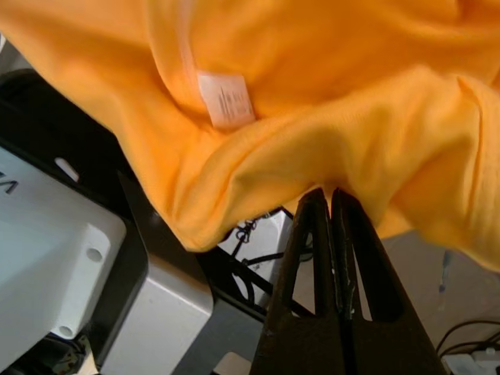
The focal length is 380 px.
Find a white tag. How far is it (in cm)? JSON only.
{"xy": [223, 90], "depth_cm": 14.9}
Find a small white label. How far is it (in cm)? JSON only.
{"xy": [462, 366], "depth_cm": 91.2}
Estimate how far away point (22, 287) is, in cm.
22.4
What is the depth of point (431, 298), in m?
0.85
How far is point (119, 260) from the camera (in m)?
0.29
